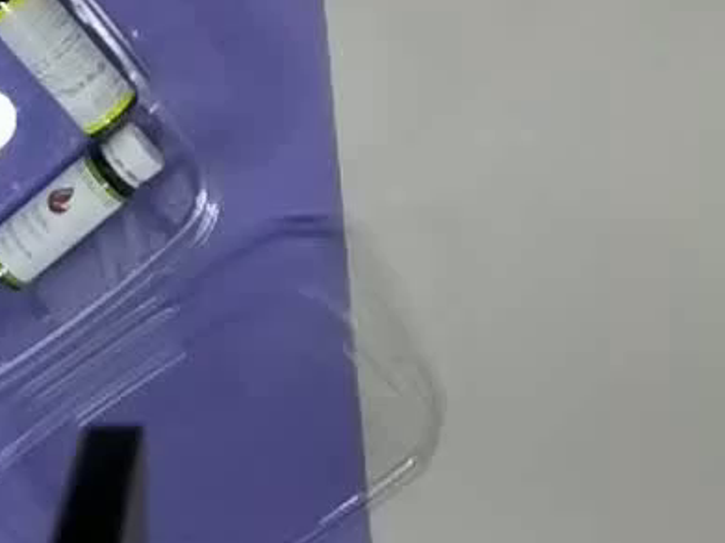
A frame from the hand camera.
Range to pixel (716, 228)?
approximately 59.0 centimeters
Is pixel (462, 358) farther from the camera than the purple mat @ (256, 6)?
yes
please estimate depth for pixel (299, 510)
approximately 61.0 centimeters
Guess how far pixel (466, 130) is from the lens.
approximately 55.1 centimeters
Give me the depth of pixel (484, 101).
approximately 54.7 centimeters
